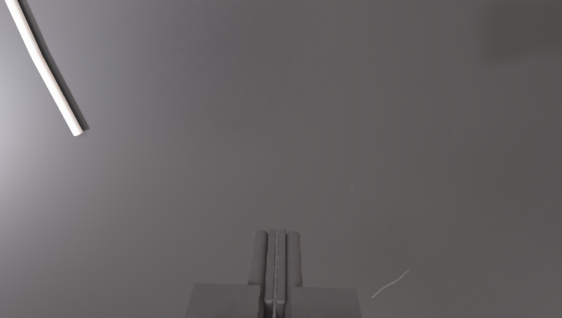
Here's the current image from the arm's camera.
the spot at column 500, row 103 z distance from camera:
9.6 inches
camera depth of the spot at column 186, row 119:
8.8 inches
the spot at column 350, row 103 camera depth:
9.1 inches
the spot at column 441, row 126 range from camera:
9.6 inches
